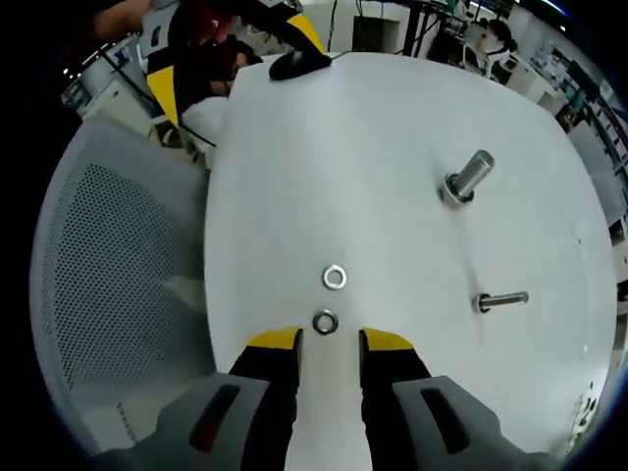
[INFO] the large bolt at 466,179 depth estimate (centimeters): 14.2
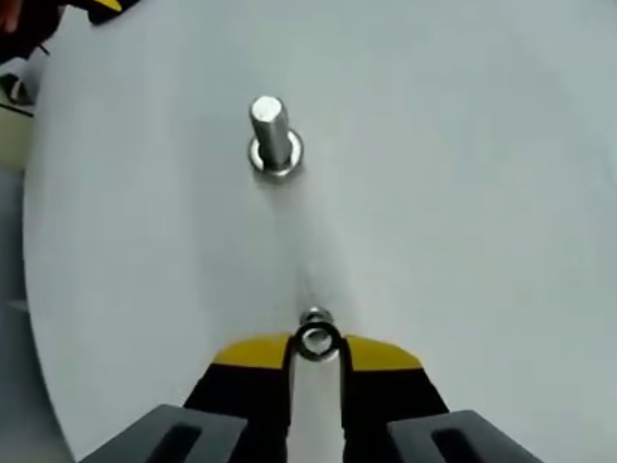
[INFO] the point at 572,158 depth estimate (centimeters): 21.8
